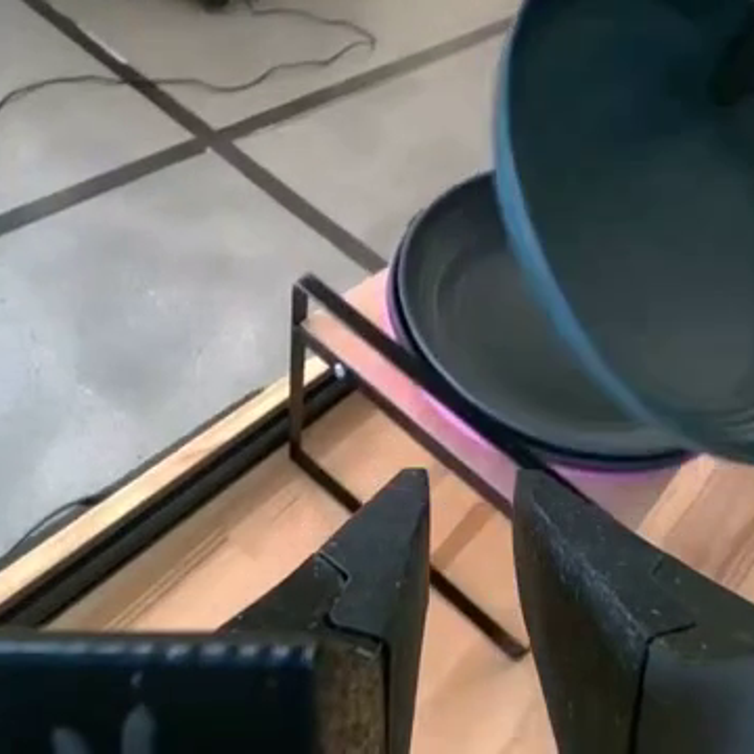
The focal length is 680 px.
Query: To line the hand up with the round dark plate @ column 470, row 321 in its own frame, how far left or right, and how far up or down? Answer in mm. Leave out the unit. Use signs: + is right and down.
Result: 16, 33
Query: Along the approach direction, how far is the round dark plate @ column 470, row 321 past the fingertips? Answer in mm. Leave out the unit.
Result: 240
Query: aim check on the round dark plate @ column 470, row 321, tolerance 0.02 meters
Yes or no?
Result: No
